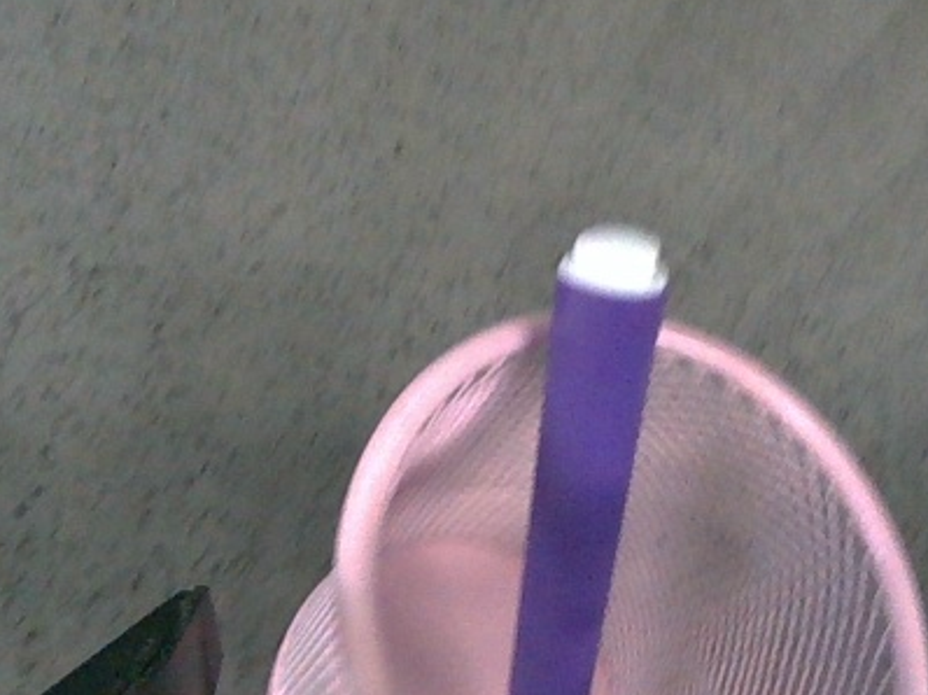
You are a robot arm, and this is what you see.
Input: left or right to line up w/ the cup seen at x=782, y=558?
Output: right
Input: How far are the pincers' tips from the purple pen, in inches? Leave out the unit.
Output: 1.4
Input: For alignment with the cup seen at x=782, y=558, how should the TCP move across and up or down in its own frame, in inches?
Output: right by 1.5, then down by 1.0
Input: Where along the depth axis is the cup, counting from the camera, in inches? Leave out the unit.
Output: 6.1
